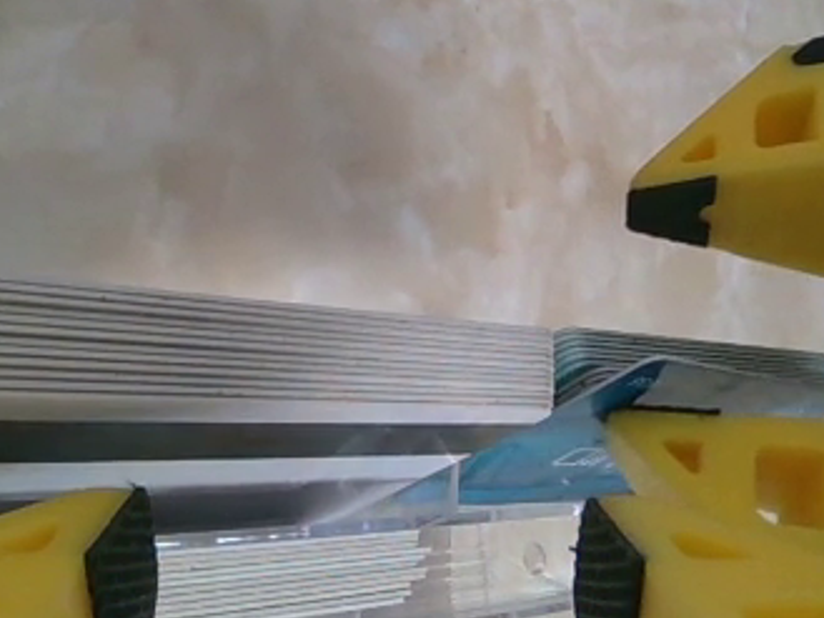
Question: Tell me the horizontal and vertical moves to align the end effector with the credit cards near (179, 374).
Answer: 2 cm to the left, then 1 cm up

